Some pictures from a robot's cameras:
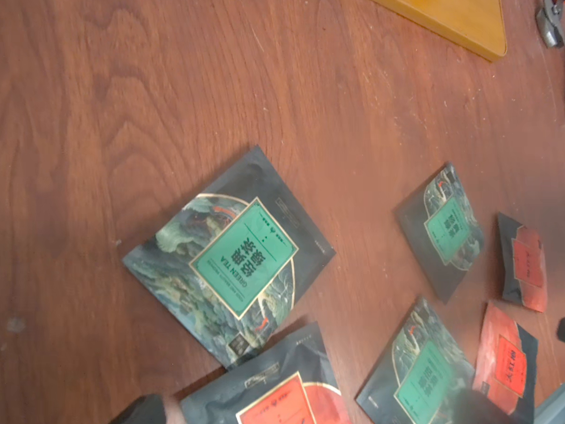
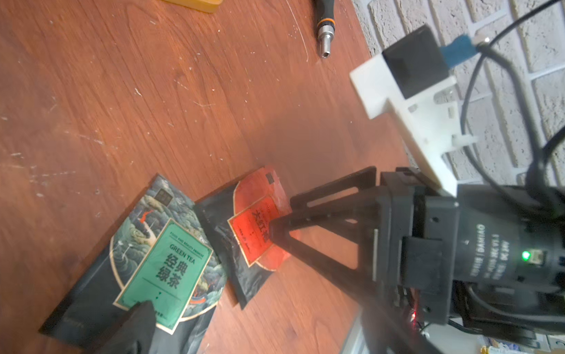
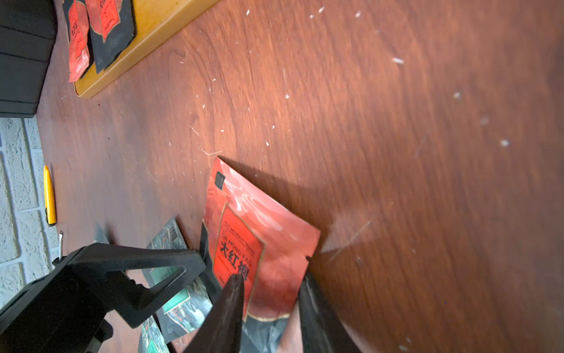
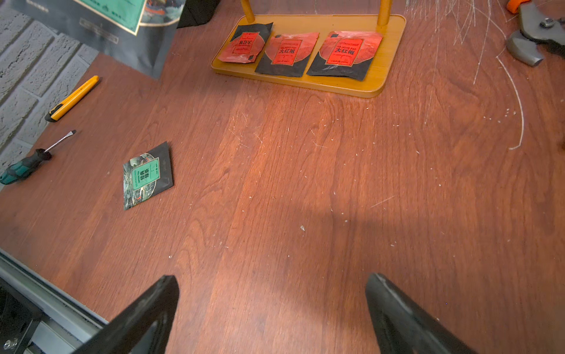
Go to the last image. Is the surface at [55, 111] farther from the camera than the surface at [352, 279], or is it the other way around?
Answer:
The surface at [55, 111], I'd say.
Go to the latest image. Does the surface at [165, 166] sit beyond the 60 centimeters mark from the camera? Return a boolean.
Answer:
false
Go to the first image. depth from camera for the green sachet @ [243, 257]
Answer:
Maybe 17.4 centimeters.
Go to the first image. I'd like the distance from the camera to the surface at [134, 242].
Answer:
About 16.1 centimeters.
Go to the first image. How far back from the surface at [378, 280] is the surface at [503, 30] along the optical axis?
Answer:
I'd say 13.6 centimeters.
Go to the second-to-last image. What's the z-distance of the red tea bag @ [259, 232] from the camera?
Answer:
About 10.1 centimeters from the camera.
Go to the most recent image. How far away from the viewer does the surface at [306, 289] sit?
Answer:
Looks like 20.0 centimeters.
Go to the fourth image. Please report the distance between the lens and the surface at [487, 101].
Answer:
I'd estimate 22.3 centimeters.
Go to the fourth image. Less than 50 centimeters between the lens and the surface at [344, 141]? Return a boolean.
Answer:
true
